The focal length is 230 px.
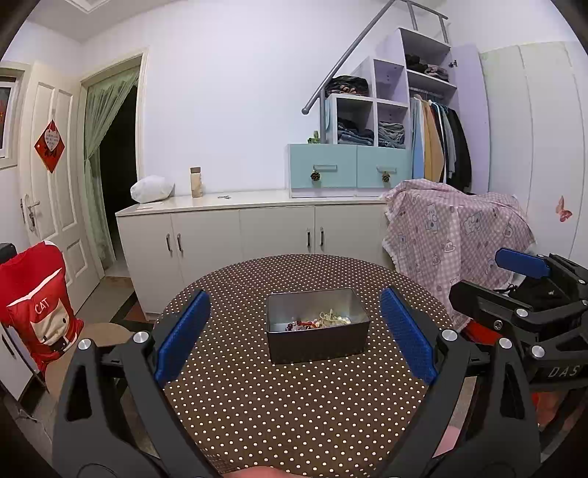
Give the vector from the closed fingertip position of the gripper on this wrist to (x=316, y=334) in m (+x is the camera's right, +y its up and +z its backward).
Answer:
(0.028, -0.105, -0.141)

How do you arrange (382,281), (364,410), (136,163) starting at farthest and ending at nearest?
(136,163)
(382,281)
(364,410)

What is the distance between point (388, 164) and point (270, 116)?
0.828 metres

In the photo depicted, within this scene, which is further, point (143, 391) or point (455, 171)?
point (455, 171)

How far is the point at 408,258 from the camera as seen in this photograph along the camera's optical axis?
107.9 cm

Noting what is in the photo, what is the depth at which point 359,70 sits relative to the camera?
1.188 m

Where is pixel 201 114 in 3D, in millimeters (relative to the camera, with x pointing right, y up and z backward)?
(-647, 780, -1334)

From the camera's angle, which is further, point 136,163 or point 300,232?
point 136,163

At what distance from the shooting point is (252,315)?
1.294 ft

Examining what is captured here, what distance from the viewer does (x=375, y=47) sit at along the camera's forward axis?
1.261m

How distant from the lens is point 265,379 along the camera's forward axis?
0.255 m

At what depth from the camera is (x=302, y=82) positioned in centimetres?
134.0

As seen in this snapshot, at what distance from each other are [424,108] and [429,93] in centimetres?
37.8

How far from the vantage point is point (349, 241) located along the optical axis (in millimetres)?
1193

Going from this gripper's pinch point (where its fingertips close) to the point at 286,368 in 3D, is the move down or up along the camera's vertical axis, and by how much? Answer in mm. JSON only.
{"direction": "down", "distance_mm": 165}

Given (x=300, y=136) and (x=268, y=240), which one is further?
(x=300, y=136)

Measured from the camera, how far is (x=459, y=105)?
3.650 feet

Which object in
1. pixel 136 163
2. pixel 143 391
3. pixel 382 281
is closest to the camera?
pixel 143 391

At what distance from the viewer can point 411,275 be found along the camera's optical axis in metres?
1.052

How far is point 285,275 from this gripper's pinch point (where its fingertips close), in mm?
424

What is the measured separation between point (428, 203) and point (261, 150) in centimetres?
107.6

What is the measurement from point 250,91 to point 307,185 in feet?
2.652

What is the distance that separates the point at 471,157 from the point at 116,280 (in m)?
3.128

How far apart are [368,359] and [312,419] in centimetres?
12.8

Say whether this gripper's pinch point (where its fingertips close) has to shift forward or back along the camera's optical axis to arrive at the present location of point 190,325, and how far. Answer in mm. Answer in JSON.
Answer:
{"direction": "back", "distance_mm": 37}

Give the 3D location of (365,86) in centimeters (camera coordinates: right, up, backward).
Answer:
(40.6, 81.0, -108.2)

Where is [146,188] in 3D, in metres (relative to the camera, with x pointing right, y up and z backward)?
(-0.954, 0.246, -1.219)
